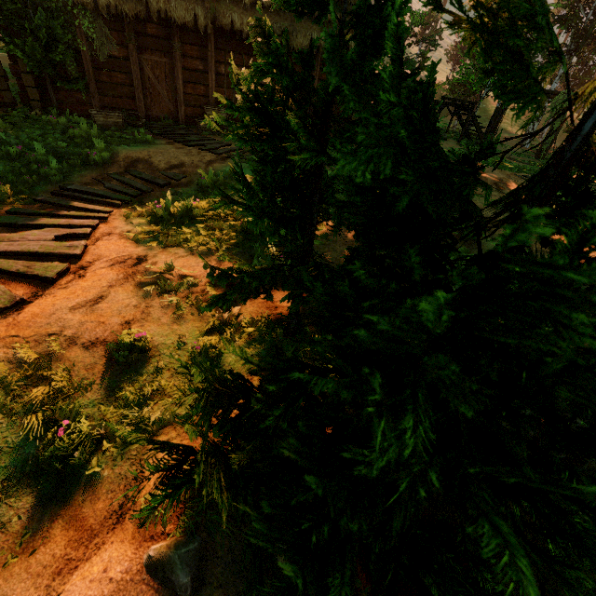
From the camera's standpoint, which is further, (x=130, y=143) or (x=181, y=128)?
(x=181, y=128)

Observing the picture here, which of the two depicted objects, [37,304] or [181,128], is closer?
[37,304]

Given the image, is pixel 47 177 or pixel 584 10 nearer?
pixel 47 177

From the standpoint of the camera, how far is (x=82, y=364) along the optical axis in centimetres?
328

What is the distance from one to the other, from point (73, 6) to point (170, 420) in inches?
517

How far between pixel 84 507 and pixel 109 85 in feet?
43.0

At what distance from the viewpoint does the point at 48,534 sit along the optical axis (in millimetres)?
2354

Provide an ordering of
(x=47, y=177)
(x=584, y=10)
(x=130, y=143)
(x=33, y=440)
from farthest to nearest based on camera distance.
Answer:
1. (x=584, y=10)
2. (x=130, y=143)
3. (x=47, y=177)
4. (x=33, y=440)

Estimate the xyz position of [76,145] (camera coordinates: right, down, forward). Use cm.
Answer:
(-562, -387, 757)

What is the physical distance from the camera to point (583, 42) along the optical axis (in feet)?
66.4

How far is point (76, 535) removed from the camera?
7.66ft

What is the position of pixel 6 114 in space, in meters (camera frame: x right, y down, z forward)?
(-8.89, -5.60, 9.07)

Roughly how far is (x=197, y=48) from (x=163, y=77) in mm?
1593

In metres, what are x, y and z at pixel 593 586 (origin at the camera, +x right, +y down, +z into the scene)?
(2.44, 2.38, 2.46)

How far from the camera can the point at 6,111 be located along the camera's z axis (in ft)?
30.9

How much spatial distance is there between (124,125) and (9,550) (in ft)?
37.4

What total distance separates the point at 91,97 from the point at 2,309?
35.0 ft

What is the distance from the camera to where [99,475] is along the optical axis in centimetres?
258

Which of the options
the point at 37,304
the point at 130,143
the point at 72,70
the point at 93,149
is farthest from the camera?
the point at 72,70

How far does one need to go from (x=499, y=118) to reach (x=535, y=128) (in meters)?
9.41

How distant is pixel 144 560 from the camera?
82.2 inches

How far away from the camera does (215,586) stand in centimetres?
201

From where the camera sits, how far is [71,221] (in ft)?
17.1
